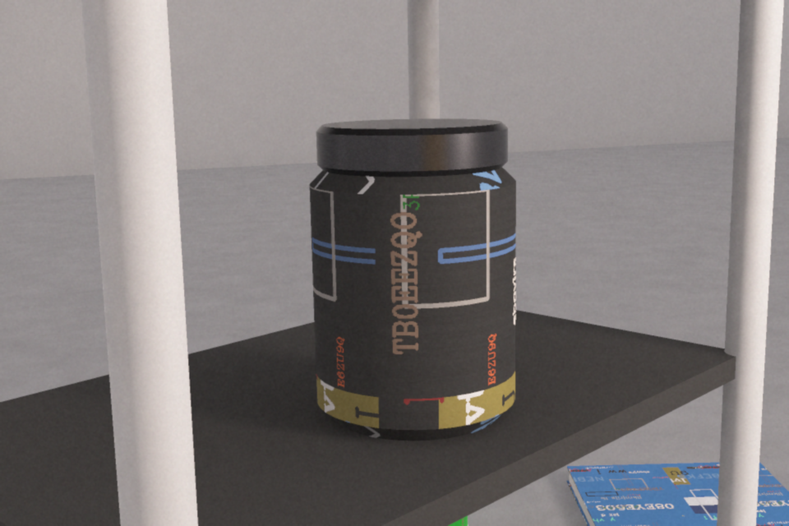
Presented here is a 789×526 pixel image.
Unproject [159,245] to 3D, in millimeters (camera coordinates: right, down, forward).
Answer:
(-47, -4, 200)

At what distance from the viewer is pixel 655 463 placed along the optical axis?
743 millimetres

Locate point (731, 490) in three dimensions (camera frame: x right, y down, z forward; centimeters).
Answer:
(14.5, 9.8, 43.2)

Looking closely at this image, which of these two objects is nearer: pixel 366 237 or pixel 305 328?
pixel 366 237

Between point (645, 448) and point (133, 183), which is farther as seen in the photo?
point (645, 448)

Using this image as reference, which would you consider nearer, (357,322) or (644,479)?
(357,322)

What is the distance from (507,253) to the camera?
0.33m

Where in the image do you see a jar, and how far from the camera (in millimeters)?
[414,276], 315 millimeters

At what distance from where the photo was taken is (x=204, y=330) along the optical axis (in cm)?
119.9

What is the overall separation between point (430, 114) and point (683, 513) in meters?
0.33

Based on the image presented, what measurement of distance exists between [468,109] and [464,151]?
3260mm

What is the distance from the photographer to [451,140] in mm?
312

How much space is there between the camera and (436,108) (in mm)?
526

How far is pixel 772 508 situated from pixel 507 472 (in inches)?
16.78

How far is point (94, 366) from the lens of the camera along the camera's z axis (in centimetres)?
106.2

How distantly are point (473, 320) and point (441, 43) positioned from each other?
322.2 centimetres

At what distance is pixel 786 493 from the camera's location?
2.256 feet

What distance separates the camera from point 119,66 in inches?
7.55
